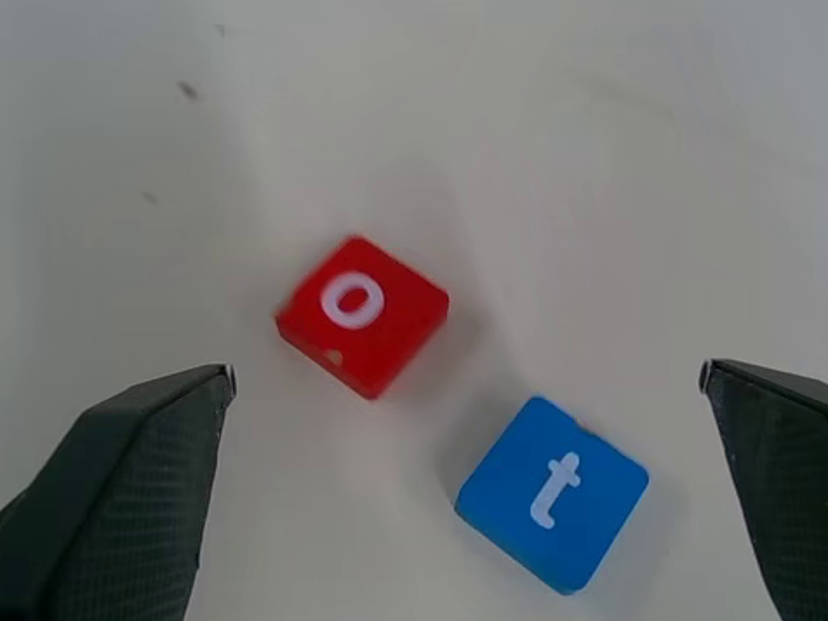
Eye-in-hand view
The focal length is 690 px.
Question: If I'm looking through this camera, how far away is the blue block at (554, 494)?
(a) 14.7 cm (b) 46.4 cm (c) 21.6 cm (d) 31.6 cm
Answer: a

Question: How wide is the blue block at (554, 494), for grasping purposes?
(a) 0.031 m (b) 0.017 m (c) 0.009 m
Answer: a

